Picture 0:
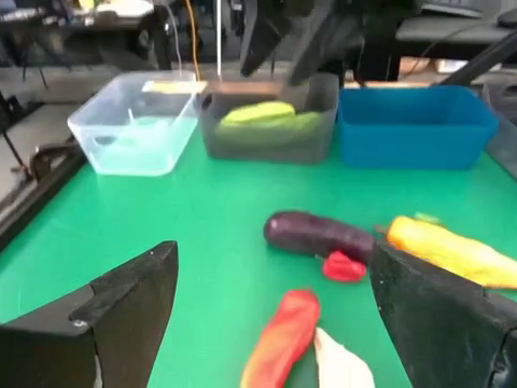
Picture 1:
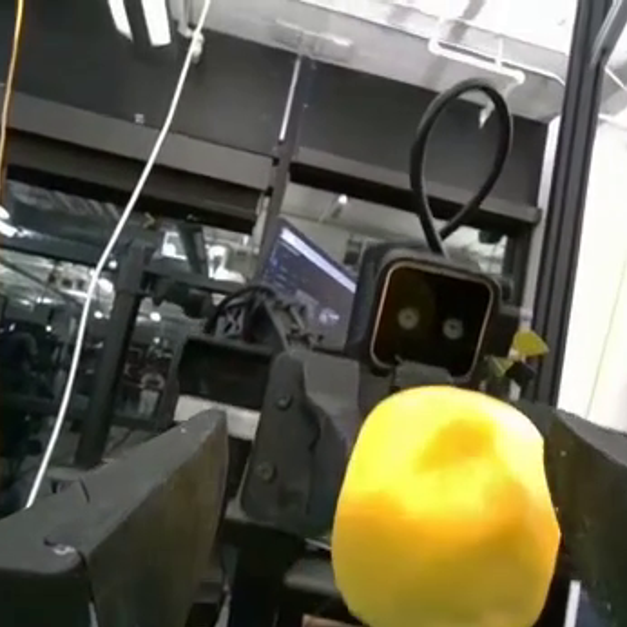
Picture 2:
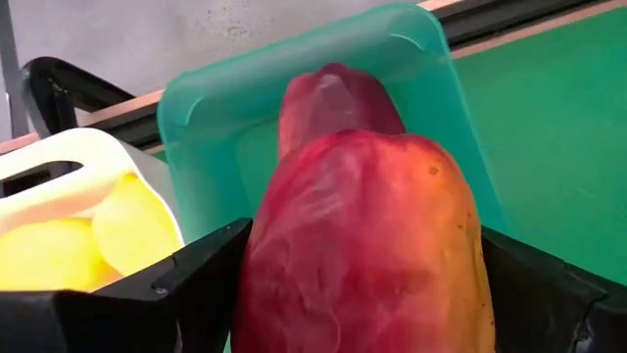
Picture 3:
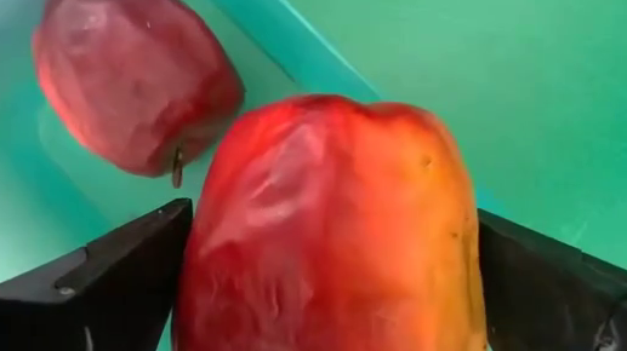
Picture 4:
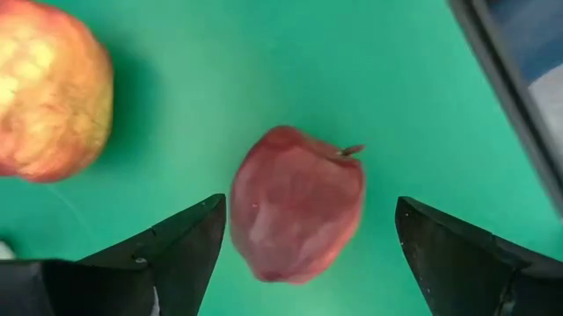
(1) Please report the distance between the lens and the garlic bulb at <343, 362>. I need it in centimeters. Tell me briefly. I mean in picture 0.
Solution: Looks like 24.4 centimeters.
